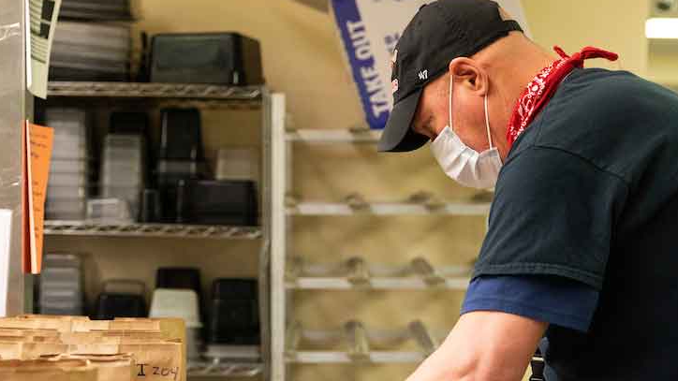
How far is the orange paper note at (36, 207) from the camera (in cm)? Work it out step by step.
Edges: (38, 124), (38, 274)
True span: about 32.8 cm
Span in pixels = 274 - 124 = 150 px
Focal length: about 1100 px
Depth = focal length * true span / span in pixels = 1100 * 32.8 / 150 = 240.5 cm
